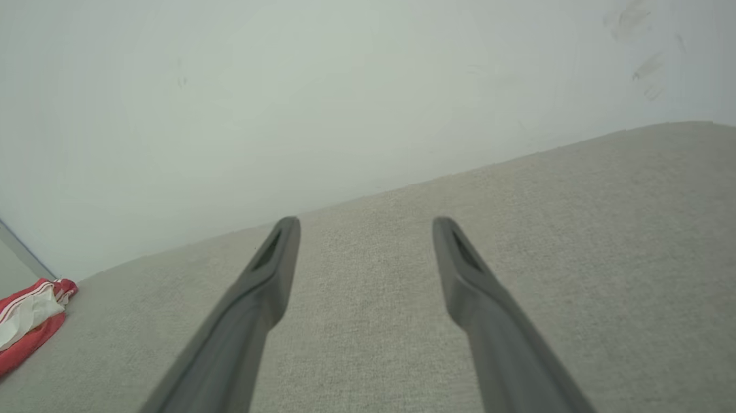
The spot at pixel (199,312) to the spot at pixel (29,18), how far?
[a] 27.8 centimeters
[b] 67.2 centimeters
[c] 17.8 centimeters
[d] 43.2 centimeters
b

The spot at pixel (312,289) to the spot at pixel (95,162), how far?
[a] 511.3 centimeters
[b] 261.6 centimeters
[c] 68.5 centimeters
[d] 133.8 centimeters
c

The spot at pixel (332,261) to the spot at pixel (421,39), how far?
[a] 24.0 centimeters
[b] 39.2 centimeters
b

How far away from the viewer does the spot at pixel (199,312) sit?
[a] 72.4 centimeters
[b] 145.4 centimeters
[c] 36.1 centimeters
c

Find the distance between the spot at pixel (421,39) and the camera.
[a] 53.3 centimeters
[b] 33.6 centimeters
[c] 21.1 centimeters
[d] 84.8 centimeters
a

